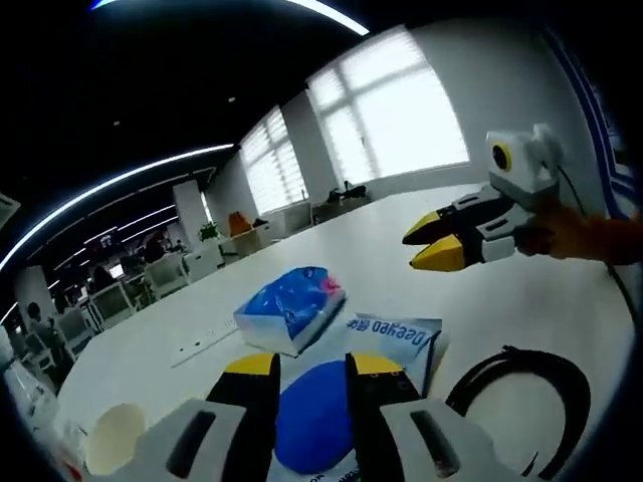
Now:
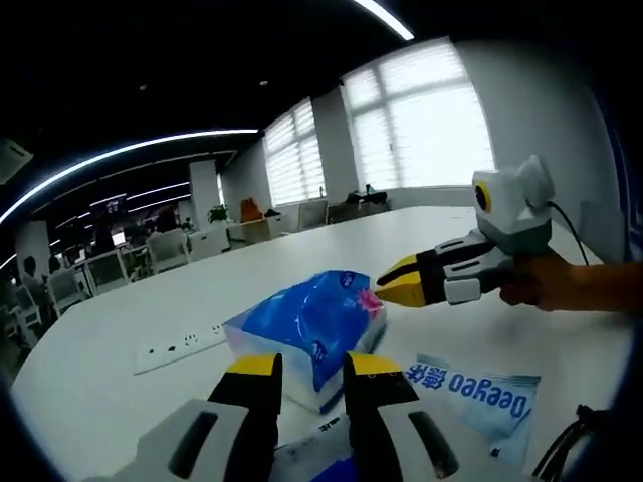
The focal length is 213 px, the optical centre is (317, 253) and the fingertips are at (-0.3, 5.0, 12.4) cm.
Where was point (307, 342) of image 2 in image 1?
[283, 311]
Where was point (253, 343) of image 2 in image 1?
[255, 321]
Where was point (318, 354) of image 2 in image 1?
[290, 318]
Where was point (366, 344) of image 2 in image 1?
[327, 313]
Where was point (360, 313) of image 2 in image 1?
[320, 294]
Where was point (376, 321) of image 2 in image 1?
[334, 298]
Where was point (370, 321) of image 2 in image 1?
[328, 299]
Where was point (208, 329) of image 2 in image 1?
[221, 326]
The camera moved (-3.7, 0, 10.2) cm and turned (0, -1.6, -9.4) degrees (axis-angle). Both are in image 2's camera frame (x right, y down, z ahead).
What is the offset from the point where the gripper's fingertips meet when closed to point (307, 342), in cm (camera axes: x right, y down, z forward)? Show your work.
Same point in image 1: (283, 311)
Lens distortion: too large to triangulate
Estimated depth ≈ 13.6 cm
Right of the camera ≈ -0.7 cm
Down from the camera ≈ 6.1 cm
From the fingertips = (right, down, depth) − fingertips = (-0.7, 6.1, 13.6) − (-0.3, 5.0, 12.4) = (-0.4, 1.1, 1.2) cm
Is that point where the fingertips would close? maybe
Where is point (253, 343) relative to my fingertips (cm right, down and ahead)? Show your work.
Same point in image 1: (255, 321)
Lens distortion: too large to triangulate
Estimated depth ≈ 15.2 cm
Right of the camera ≈ -5.1 cm
Down from the camera ≈ 7.1 cm
From the fingertips = (right, down, depth) − fingertips = (-5.1, 7.1, 15.2) − (-0.3, 5.0, 12.4) = (-4.8, 2.1, 2.8) cm
Is that point where the fingertips would close? no
